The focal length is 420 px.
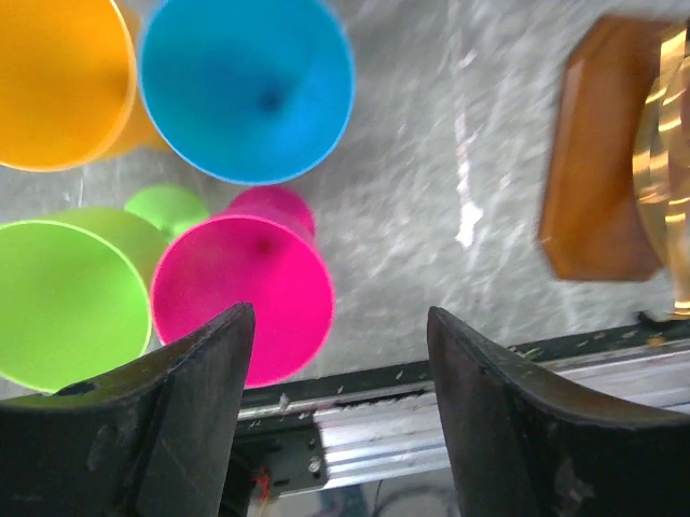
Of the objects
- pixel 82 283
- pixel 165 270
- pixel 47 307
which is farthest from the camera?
pixel 82 283

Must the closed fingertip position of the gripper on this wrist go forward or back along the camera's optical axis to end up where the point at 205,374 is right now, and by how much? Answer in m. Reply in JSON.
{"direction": "back", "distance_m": 0.045}

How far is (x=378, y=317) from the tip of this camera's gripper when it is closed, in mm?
233

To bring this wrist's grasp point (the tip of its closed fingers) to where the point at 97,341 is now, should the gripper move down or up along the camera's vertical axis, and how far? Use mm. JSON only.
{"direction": "down", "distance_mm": 24}

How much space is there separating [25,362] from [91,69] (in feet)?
0.522

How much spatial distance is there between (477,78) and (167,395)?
0.332 metres

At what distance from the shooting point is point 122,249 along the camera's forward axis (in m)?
0.180

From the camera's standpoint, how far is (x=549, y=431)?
0.203ft

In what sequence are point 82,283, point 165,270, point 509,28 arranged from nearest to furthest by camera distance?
point 165,270
point 82,283
point 509,28

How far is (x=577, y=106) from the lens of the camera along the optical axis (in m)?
0.330

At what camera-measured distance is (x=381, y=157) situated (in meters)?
0.340

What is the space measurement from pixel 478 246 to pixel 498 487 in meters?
0.308

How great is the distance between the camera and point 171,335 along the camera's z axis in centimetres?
19.7

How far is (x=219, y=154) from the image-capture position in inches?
7.73

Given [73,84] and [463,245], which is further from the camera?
[463,245]

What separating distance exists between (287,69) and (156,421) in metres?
0.222

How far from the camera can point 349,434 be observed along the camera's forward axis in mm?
407

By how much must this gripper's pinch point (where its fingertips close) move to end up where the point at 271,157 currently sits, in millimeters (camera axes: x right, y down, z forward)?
(-38, -71, 65)

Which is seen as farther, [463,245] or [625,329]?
[625,329]

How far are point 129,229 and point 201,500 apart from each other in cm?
13.6

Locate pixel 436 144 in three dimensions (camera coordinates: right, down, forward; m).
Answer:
(0.075, -0.094, 0.341)

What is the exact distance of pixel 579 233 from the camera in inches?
14.08

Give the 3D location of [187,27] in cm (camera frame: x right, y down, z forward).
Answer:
(-6.7, -10.0, 17.9)

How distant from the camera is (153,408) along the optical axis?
7.7 centimetres

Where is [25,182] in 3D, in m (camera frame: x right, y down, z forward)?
(-0.244, -0.061, 0.320)

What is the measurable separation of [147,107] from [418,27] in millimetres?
235

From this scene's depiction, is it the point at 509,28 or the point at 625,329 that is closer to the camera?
the point at 509,28
